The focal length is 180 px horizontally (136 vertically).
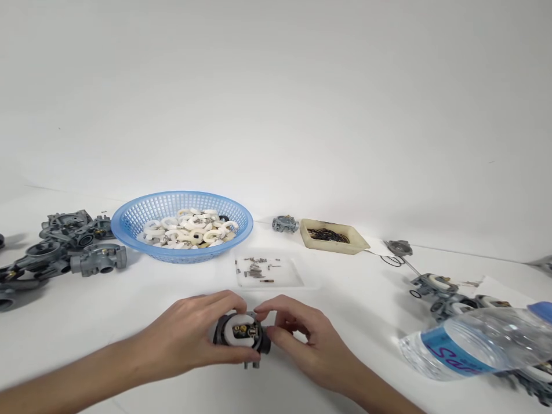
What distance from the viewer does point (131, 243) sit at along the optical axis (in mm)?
265

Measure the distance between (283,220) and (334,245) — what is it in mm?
163

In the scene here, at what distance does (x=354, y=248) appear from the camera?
1.757ft

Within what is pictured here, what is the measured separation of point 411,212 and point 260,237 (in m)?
0.79

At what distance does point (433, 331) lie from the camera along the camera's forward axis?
30.8 cm

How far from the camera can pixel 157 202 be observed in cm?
42.2

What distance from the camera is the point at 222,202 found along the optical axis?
49.1cm

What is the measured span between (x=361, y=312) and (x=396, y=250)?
34.5 cm

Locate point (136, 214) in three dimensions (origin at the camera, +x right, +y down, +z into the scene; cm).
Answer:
(-31.7, 2.4, 36.6)

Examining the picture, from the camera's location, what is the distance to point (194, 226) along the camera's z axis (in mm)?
394

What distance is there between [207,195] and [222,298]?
360mm

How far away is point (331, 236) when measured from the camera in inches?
23.60

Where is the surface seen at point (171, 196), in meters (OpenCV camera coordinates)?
(-0.284, -0.037, 0.451)

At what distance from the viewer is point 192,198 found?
1.586 feet

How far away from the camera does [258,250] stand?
0.45 metres

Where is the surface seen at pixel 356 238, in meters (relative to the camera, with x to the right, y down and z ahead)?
(0.242, 0.130, 0.600)
